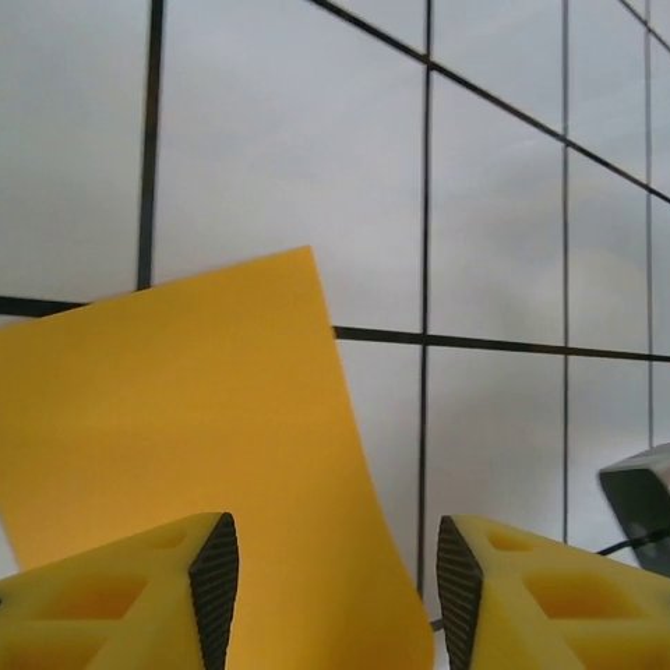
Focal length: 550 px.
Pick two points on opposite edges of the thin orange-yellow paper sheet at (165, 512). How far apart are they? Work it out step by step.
Real size ~ 9.4 cm
Edges: (18, 559), (360, 451)
Apparent size = sqrt((360 - 18)**2 + (559 - 451)**2) = 359 px
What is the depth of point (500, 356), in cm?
22.2
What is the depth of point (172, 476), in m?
0.133
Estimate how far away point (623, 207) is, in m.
0.301
